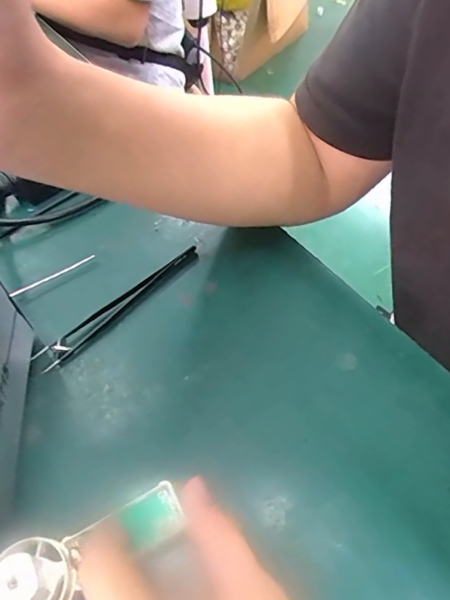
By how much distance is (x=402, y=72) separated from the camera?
0.863 ft

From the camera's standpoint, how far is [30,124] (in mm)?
191

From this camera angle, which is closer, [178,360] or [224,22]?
[178,360]

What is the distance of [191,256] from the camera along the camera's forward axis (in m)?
0.351

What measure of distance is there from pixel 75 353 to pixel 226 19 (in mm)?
1831

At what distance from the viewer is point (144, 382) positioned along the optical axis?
0.947 ft

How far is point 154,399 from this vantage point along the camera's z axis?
0.930ft

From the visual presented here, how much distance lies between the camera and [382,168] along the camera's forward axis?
0.343m

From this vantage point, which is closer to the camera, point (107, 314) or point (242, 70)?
point (107, 314)

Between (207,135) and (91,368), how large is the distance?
159 mm

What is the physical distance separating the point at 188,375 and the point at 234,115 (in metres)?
0.162

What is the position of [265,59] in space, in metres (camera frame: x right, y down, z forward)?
(0.173, -1.031, 2.020)

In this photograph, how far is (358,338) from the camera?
0.296m

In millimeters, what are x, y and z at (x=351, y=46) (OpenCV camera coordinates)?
(76, -152, 283)

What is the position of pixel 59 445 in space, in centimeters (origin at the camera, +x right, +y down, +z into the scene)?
(-9.8, 8.6, 27.7)

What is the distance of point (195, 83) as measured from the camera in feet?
3.162

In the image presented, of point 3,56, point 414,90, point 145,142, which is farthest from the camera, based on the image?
point 414,90

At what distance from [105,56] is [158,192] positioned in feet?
1.877

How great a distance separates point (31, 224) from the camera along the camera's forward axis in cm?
38.3

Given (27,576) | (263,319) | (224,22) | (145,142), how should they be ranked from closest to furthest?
1. (27,576)
2. (145,142)
3. (263,319)
4. (224,22)

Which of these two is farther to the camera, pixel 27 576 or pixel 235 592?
pixel 27 576

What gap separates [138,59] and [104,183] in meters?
0.648

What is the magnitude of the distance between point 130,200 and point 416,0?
0.179 meters
